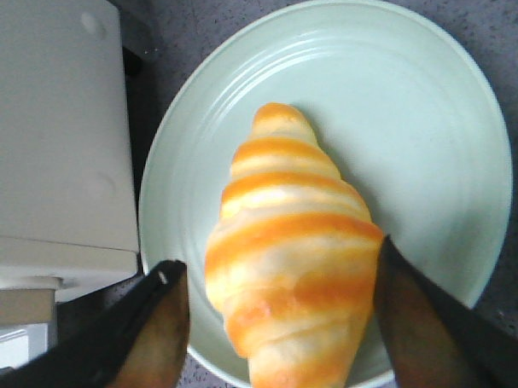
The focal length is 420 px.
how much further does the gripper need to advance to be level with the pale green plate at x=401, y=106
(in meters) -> Estimated 0.111 m.
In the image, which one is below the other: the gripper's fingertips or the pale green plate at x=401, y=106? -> The gripper's fingertips appear below the pale green plate at x=401, y=106 in the image.
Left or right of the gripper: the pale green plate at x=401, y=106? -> Easy: right.
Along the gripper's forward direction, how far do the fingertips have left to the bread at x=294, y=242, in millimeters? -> 40 mm.
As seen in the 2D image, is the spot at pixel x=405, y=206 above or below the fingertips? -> The spot at pixel x=405, y=206 appears above the fingertips in the 2D image.
